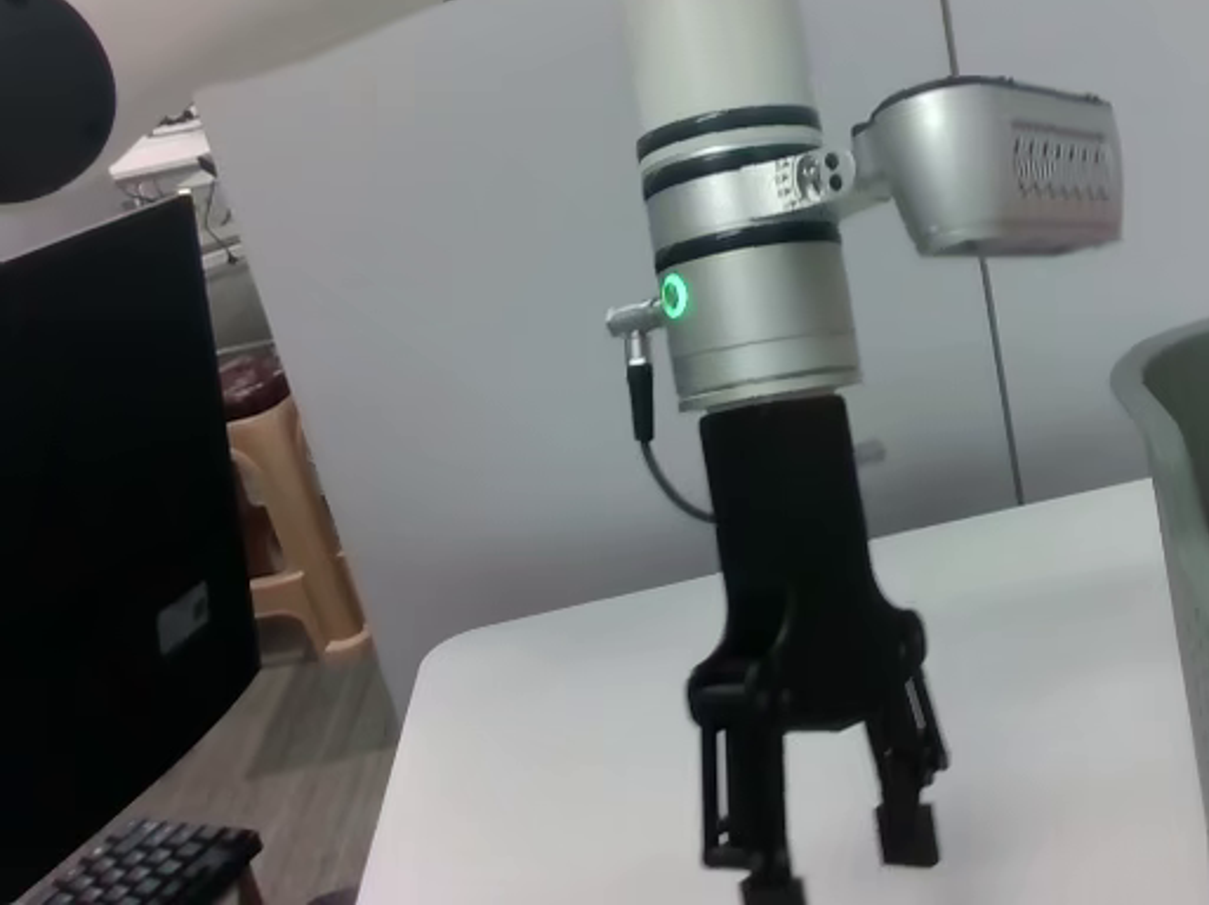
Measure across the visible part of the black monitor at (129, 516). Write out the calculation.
True span: about 36.5 cm
Edges: (129, 215), (129, 802)
Span in the image = 802 - 215 = 587 px
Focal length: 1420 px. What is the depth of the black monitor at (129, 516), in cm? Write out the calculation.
Depth = focal length * true span / span in the image = 1420 * 36.5 / 587 = 88.3 cm
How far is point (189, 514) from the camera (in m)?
0.905
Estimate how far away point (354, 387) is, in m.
0.793
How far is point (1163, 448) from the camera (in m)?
0.386
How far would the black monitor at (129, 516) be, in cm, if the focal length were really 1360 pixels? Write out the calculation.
Depth = focal length * true span / span in the image = 1360 * 36.5 / 587 = 84.6 cm
